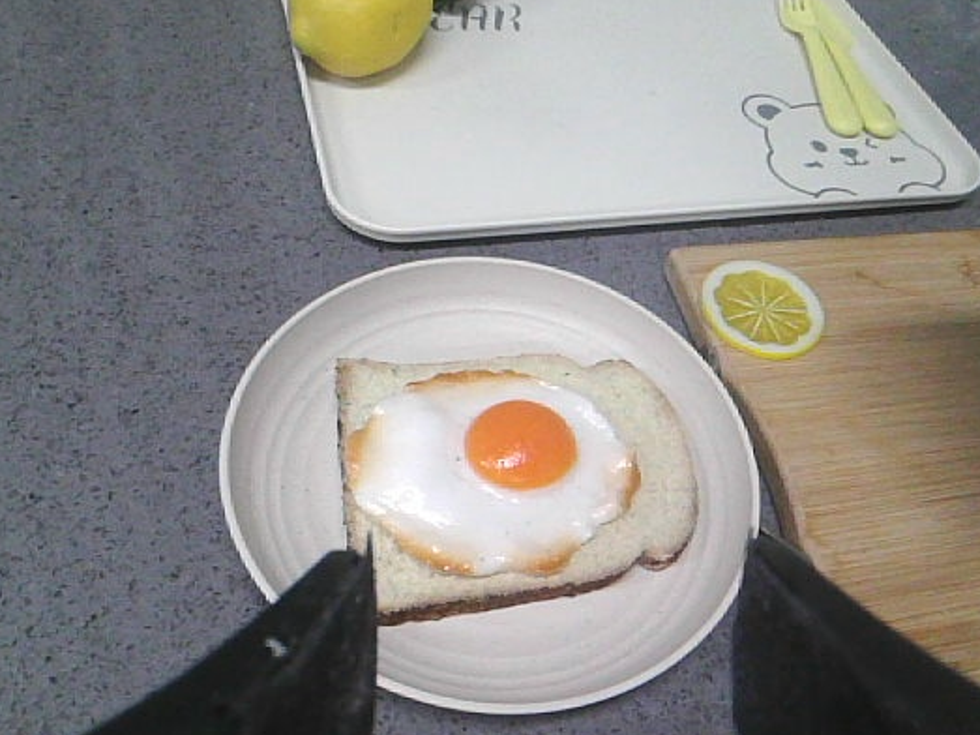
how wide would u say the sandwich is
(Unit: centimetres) approximately 13 centimetres
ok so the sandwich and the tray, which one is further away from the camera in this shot the tray
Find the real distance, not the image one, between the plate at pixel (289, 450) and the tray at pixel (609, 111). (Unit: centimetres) approximately 29 centimetres
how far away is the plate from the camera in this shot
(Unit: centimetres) approximately 35 centimetres
